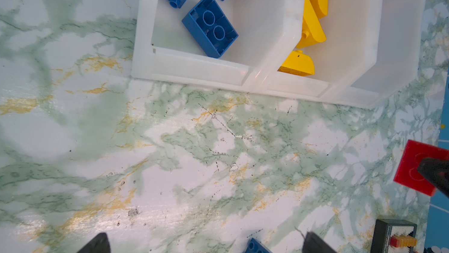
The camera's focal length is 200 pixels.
Operator: If the robot collected items in top-down order as shown in the photo, which of the blue lego at column 209, row 26 or the small red two-stud plastic brick at column 417, row 150 would be collected later?
Robot: the small red two-stud plastic brick
Operator: Taking error as where the robot ended minus where it should be, in image x increasing rightward: if it should be at the small red two-stud plastic brick at column 417, row 150 but ended at the blue lego at column 209, row 26, is the error positive or negative?
Robot: negative
Operator: From the camera's view, does putting your hand on the left side of the small red two-stud plastic brick at column 417, row 150 and pushing move the small red two-stud plastic brick at column 417, row 150 toward the blue lego at column 209, row 26?
Robot: no
